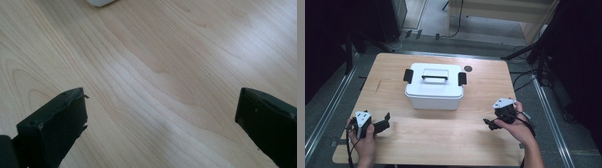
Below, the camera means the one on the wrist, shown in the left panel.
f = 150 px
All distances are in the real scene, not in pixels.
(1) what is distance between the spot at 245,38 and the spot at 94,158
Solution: 249 millimeters.
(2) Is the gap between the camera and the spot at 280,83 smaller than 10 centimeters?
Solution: No.
